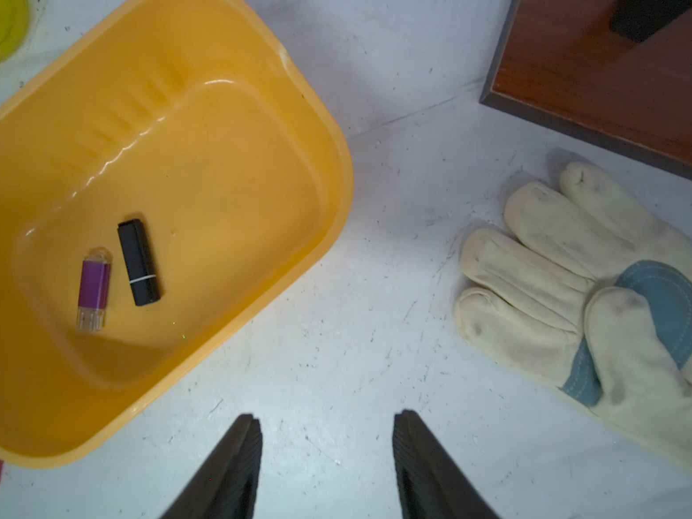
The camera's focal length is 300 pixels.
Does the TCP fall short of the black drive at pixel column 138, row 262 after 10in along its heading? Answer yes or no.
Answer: No.
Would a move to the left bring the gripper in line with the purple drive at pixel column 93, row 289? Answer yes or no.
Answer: Yes.
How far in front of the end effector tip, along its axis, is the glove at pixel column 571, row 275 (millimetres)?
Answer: 119mm.
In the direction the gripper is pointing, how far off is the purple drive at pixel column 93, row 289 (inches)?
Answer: 4.5in.
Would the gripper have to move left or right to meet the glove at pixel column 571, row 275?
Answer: Right.
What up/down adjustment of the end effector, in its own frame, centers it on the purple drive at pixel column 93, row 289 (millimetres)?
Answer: Down by 23mm.
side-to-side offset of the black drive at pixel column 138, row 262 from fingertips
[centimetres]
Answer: Left by 13.2cm.
